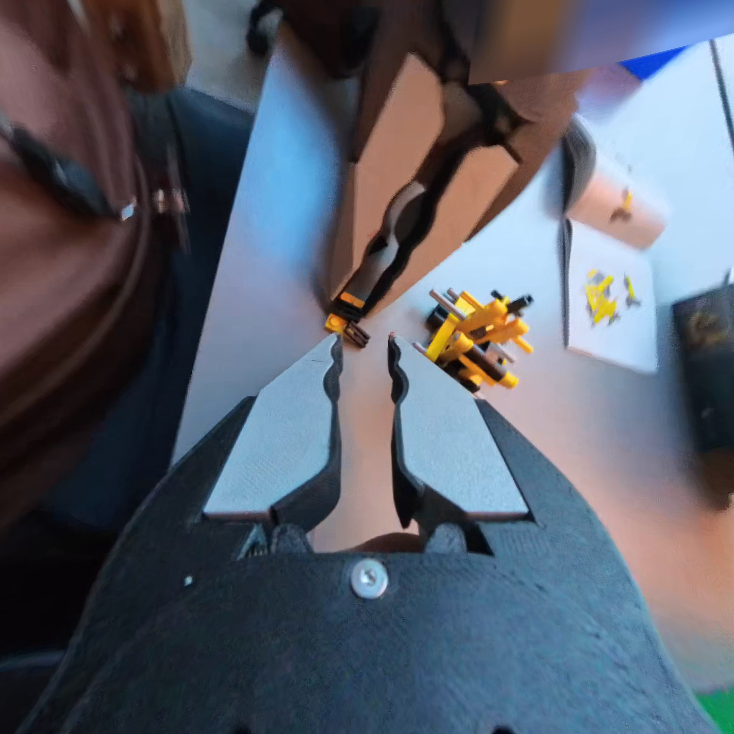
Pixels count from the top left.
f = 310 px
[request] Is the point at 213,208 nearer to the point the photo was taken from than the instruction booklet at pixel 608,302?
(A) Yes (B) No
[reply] B
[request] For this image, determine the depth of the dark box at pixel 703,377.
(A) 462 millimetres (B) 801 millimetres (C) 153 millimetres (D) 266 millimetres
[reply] D
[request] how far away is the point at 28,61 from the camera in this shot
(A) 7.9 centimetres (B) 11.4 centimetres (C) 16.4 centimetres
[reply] C
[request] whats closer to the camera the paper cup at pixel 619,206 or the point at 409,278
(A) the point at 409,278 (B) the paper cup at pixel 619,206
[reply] A
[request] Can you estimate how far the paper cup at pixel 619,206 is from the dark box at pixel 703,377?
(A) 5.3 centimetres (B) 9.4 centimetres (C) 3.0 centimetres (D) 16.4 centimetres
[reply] D
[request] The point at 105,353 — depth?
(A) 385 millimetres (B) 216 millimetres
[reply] B
